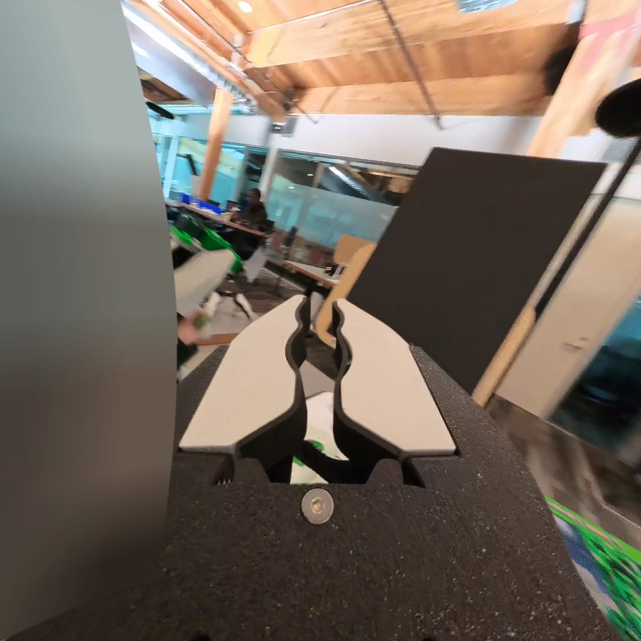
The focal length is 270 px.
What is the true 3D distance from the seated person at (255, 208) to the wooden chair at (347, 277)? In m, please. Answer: ~3.96 meters.
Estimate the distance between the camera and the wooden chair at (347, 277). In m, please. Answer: ~0.58 meters.
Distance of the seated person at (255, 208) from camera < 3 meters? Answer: No.
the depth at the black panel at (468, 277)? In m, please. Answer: ~0.46 meters.
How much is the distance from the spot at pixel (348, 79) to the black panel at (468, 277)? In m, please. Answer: ~5.40 meters.
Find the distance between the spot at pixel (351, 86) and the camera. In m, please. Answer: ~4.43 meters.
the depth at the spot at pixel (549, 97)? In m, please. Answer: ~2.89 meters.
